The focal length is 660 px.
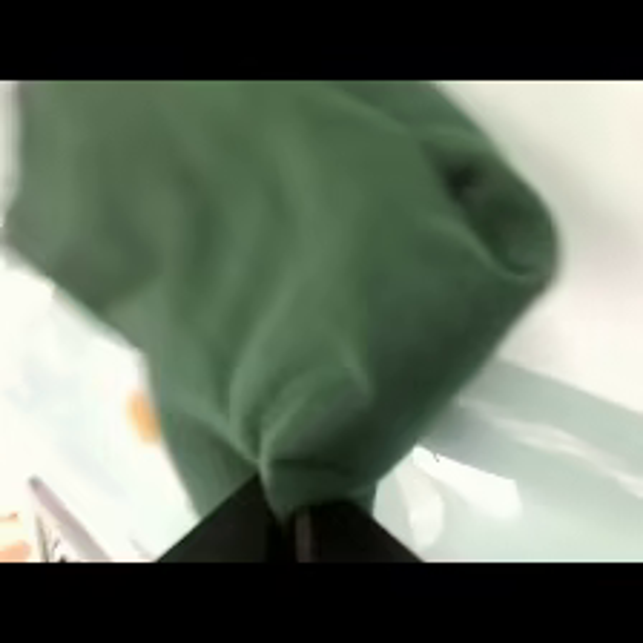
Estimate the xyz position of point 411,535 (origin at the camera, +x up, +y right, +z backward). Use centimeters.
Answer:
(-5.9, 4.4, -21.9)

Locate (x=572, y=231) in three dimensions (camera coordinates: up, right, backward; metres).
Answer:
(0.031, 0.073, -0.163)

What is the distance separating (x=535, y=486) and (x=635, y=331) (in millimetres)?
51

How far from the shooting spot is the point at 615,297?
16.0 centimetres

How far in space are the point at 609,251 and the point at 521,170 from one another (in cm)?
3.0

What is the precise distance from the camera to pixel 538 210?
0.158 metres

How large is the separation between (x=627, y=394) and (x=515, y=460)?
0.118ft

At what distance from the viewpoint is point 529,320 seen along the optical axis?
0.169 meters

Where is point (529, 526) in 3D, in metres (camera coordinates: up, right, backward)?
(-0.049, 0.072, -0.190)

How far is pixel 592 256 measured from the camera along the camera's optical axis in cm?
16.2

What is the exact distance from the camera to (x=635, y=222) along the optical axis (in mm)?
151

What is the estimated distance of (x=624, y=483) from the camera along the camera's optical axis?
0.168 metres

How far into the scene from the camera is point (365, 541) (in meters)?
0.138

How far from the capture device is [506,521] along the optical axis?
0.194m

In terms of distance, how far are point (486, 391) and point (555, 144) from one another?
6.6 centimetres

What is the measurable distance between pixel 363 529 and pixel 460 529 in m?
0.077

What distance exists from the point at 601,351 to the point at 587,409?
1.5 centimetres

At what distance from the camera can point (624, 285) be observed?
0.517 ft
